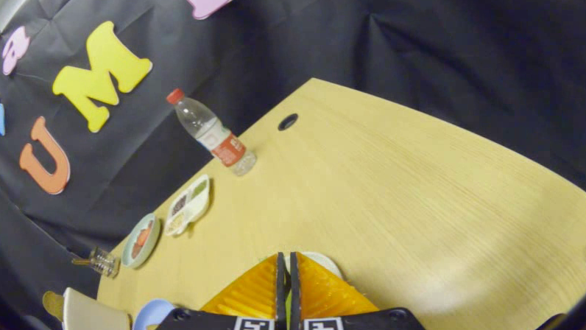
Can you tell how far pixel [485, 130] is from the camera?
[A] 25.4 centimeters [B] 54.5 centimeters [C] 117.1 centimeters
B
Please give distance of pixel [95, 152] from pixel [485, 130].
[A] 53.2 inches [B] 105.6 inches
A
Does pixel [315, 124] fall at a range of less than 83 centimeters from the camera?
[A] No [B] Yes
B
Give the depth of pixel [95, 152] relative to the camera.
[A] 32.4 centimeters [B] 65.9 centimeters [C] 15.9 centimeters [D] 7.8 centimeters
B
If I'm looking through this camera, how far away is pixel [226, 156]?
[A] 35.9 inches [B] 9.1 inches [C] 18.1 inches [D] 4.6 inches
C
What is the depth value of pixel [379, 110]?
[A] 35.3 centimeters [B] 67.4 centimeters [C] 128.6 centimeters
A
